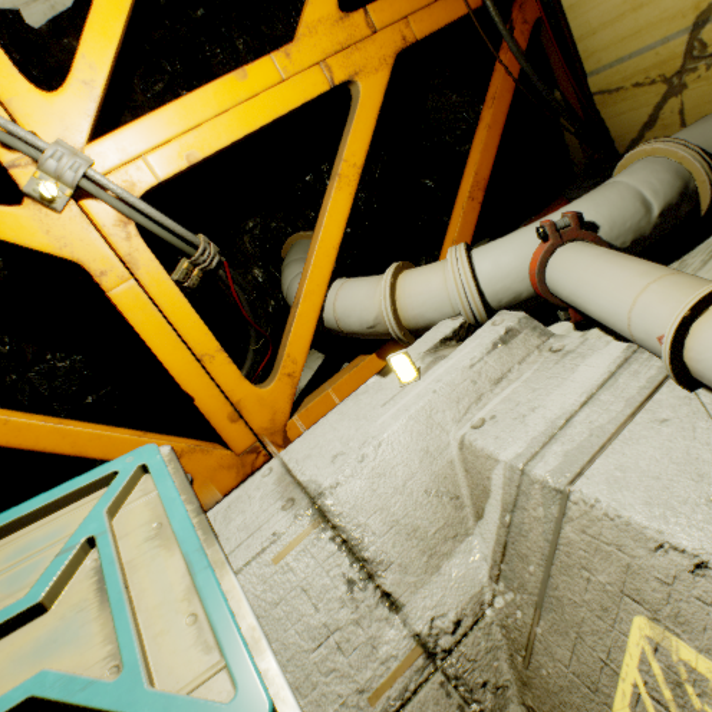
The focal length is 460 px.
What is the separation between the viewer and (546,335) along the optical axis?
2572mm

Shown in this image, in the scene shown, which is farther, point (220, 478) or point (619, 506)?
point (220, 478)

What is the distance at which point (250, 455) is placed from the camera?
12.0 feet

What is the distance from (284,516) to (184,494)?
0.51 meters

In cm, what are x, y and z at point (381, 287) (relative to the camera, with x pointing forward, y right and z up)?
(334, 18, 51)

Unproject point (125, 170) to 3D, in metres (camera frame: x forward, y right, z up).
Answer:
(2.96, -1.53, 1.24)

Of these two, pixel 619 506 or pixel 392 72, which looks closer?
pixel 619 506

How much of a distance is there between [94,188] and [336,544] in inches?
101

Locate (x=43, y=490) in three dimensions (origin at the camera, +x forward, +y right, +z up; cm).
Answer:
(374, -249, -105)

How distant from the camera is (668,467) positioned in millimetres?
1581

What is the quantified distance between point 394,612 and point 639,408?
51.0 inches

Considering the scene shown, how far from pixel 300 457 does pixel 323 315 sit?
1441 mm

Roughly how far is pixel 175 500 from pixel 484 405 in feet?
5.09

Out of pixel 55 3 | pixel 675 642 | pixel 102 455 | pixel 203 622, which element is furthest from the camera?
pixel 55 3

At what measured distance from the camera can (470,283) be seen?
291 centimetres

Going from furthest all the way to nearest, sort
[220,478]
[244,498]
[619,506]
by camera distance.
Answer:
[220,478]
[244,498]
[619,506]

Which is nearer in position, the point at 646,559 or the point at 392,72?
the point at 646,559

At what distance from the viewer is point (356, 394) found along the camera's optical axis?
2929 mm

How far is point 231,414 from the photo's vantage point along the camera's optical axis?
3526 mm

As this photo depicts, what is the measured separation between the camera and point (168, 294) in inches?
126

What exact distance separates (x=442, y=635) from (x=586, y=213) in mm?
2453

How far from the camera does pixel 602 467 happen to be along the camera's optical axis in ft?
5.63

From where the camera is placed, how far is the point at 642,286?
1962mm
